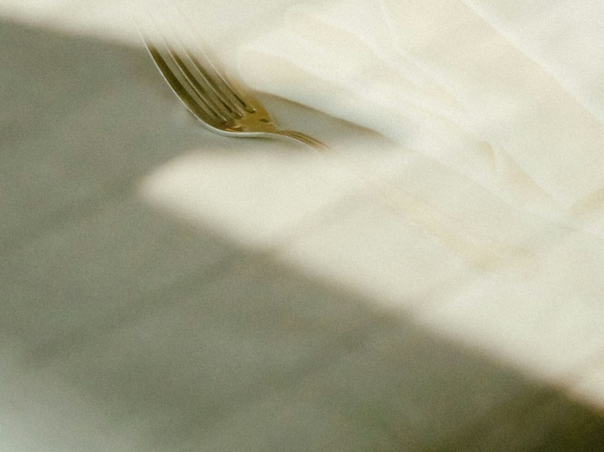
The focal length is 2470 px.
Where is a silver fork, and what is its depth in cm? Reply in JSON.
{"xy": [219, 97], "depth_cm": 99.6}
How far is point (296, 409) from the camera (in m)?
0.844
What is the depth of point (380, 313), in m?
0.886
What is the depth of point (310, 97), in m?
0.998
